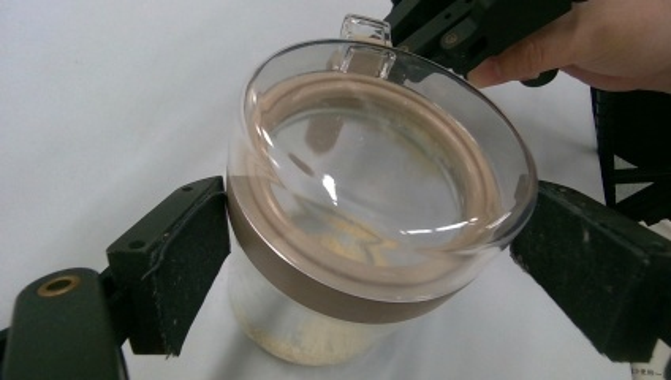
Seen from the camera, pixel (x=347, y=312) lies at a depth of 77 millimeters.
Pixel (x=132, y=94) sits 202 millimeters from the camera.
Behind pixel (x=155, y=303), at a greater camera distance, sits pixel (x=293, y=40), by 204 millimeters.
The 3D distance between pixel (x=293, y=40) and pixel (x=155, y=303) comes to 247 millimeters.
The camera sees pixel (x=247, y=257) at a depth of 85 millimeters.
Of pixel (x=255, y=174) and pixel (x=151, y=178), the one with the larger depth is pixel (x=151, y=178).
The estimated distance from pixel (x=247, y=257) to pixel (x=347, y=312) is 28 millimeters.
